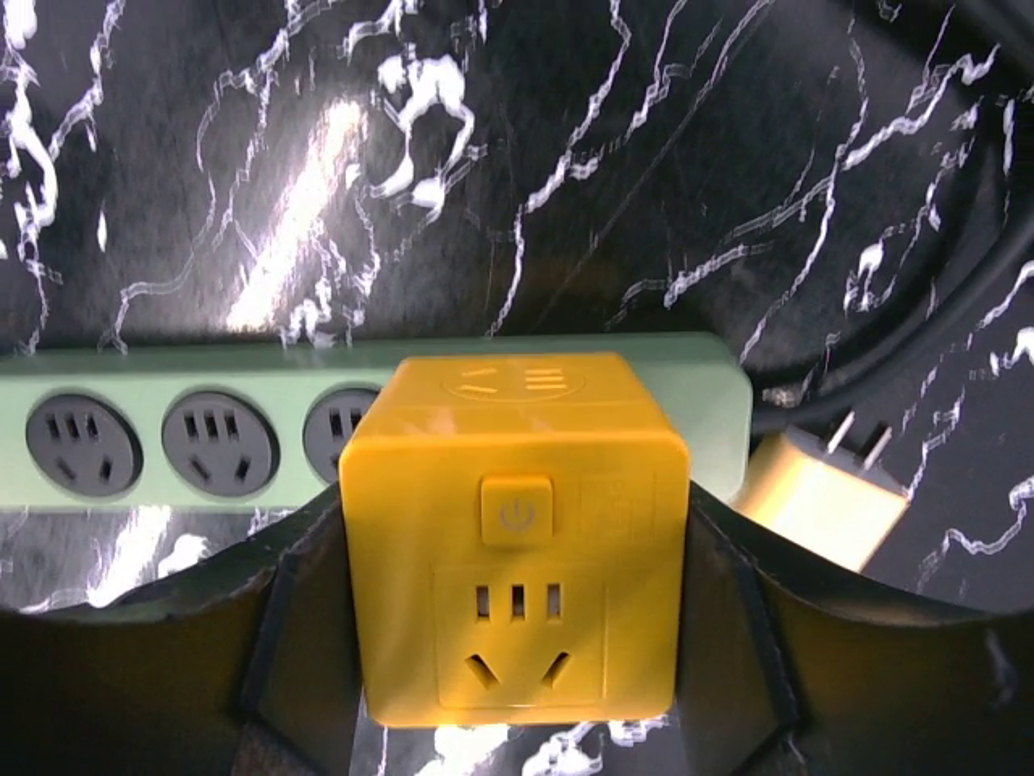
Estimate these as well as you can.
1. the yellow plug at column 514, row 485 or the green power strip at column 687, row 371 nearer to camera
yellow plug
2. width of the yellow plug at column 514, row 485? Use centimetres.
5.7
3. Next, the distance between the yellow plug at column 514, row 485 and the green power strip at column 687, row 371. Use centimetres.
8.6
